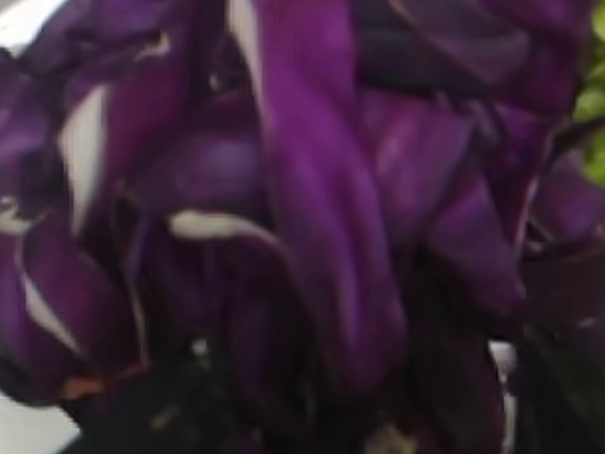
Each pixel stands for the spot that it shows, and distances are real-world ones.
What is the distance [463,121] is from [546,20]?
18 mm

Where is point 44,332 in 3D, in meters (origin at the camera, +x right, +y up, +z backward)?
(-0.036, -0.015, -0.140)

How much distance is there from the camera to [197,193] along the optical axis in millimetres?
133

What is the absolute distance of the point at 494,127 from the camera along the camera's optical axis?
13.8 centimetres

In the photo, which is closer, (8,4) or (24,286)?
(24,286)

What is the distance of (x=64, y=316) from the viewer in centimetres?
13.8

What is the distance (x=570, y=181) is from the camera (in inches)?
5.76

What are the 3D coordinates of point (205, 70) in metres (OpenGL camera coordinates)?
(-0.015, 0.024, -0.146)

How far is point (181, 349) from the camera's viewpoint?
0.113 meters

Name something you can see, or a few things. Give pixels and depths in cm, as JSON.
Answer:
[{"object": "purple cabbage", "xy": [326, 181], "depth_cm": 12.8}]

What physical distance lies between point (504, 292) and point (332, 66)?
42 mm

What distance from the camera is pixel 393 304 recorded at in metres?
0.132

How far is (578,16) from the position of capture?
0.131 metres

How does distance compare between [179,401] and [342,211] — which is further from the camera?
[342,211]

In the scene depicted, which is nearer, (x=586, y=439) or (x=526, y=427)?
(x=586, y=439)

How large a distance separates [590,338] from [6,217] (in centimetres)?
9.1

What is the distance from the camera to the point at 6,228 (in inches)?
5.37

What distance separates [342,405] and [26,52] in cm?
7.4
